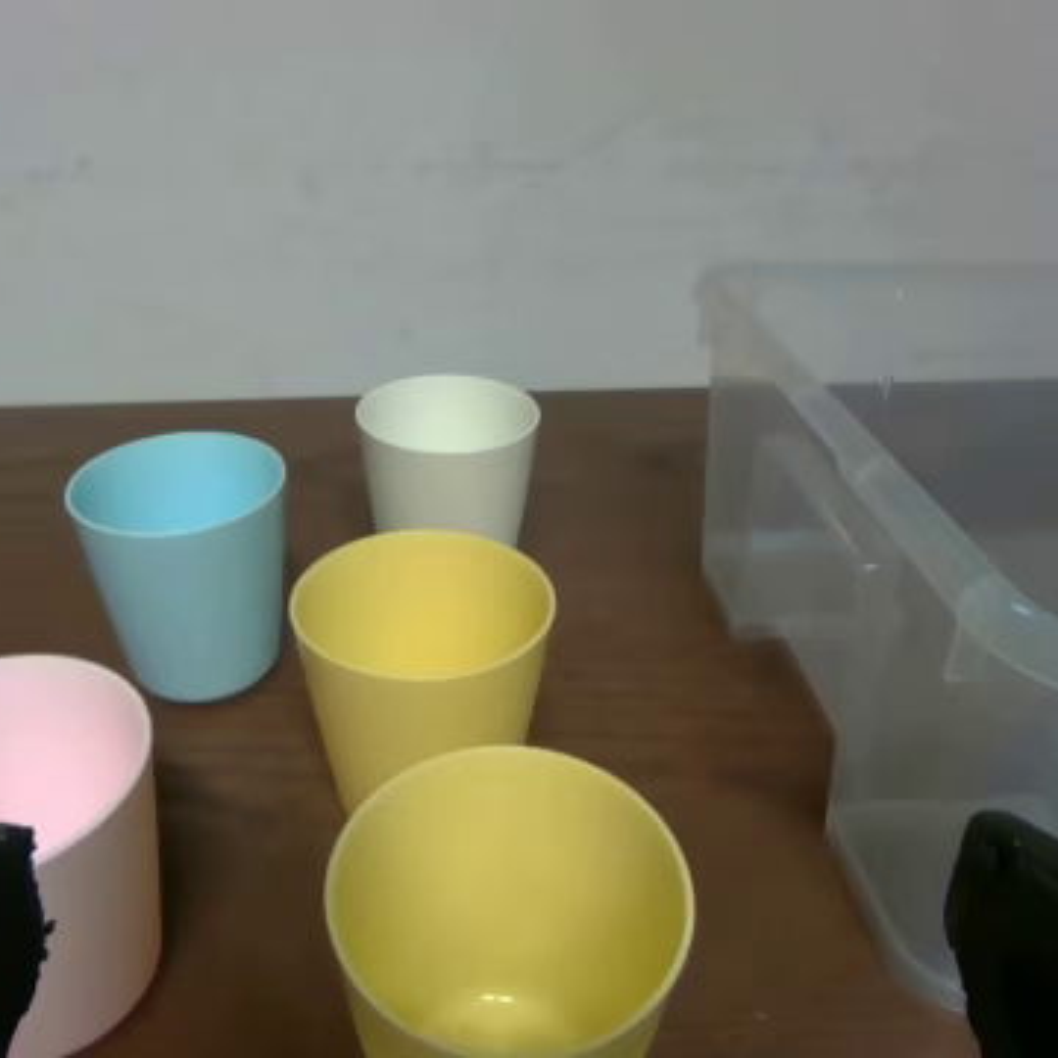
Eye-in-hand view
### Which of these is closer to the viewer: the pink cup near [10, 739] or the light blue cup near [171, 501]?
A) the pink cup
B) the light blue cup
A

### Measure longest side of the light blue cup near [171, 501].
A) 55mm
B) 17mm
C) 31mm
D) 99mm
D

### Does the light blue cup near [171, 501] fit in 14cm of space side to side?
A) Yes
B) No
A

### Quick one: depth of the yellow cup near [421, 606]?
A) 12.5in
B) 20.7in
A

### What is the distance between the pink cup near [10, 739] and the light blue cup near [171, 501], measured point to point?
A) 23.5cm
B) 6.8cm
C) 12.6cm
C

